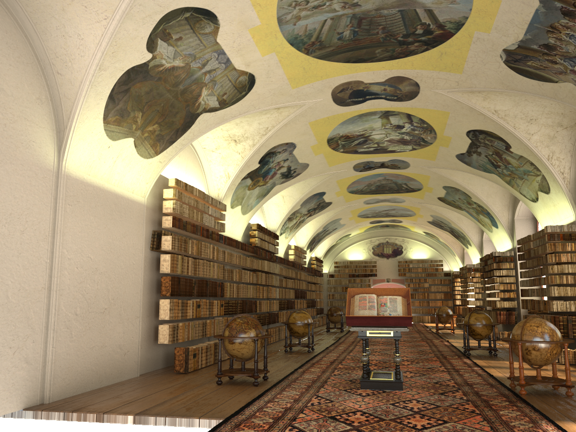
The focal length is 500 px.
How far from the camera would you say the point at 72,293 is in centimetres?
924

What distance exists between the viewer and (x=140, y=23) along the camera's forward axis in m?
8.52

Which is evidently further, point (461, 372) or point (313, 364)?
point (313, 364)

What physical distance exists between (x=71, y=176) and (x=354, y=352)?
1061 cm

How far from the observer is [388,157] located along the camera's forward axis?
20.4m

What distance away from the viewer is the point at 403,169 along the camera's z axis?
2196cm

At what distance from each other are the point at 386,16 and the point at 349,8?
33.3 inches

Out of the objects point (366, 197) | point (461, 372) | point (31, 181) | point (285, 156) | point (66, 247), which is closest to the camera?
point (31, 181)

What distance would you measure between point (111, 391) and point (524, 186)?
14.3 metres

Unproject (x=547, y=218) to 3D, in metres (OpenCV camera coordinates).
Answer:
(8.70, -0.25, 16.71)

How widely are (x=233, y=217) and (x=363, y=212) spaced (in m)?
15.7

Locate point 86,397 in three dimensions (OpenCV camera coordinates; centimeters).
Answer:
(-363, 309, 900)

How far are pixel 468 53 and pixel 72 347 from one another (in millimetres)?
10267

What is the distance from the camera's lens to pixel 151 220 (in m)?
12.6

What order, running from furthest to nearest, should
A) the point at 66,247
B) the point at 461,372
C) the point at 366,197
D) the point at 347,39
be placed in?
1. the point at 366,197
2. the point at 461,372
3. the point at 347,39
4. the point at 66,247

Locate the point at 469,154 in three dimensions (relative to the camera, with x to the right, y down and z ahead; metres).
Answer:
(6.43, -2.51, 17.63)

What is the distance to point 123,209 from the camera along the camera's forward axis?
11.1 metres

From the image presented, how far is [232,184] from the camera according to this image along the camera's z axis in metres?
16.5

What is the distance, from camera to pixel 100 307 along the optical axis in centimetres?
1010

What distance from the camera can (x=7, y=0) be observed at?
7.92 m

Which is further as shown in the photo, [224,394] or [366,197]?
[366,197]

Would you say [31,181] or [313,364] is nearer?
[31,181]

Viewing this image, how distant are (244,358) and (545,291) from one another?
9.60 metres
